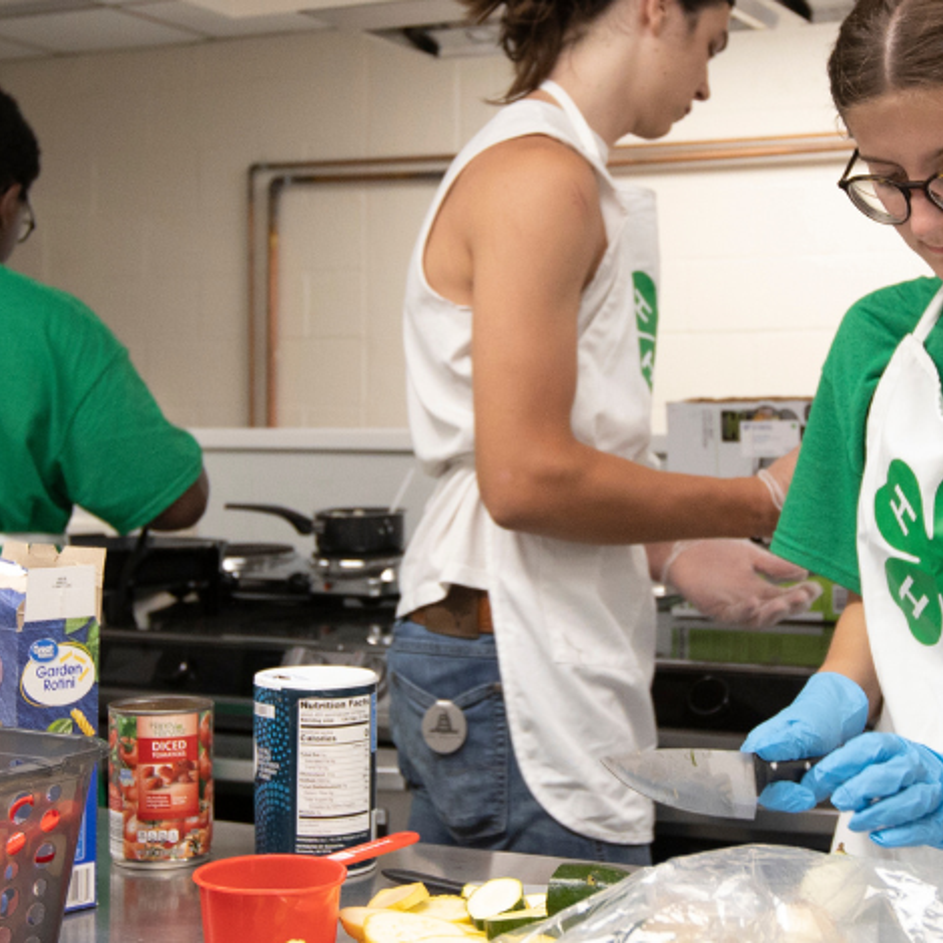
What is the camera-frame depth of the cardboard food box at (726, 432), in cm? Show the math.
Edges: (663, 436), (799, 436)
True size parallel to the image plane ≈ 19.0 cm
Size in the image = 799 − 663 = 136 px
Focal length ≈ 1850 px
Distance from the camera = focal length × true size ÷ size in the image = 1850 × 19.0 ÷ 136 = 258.5 cm
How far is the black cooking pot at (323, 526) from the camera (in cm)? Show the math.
Edges: (226, 508), (403, 513)
True size parallel to the image plane ≈ 25.2 cm
Size in the image = √((403 − 226)² + (513 − 508)²) = 177 px
Distance from the camera = focal length × true size ÷ size in the image = 1850 × 25.2 ÷ 177 = 263.4 cm
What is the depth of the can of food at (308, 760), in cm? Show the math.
Edges: (318, 665), (312, 854)
True size parallel to the image plane ≈ 12.3 cm
Size in the image = √((318 − 312)² + (854 − 665)²) = 189 px
Distance from the camera = focal length × true size ÷ size in the image = 1850 × 12.3 ÷ 189 = 120.4 cm
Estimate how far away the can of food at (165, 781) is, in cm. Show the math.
Edges: (159, 695), (161, 868)
True size parallel to the image plane ≈ 11.5 cm
Size in the image = √((161 − 159)² + (868 − 695)²) = 173 px
Distance from the camera = focal length × true size ÷ size in the image = 1850 × 11.5 ÷ 173 = 123.0 cm
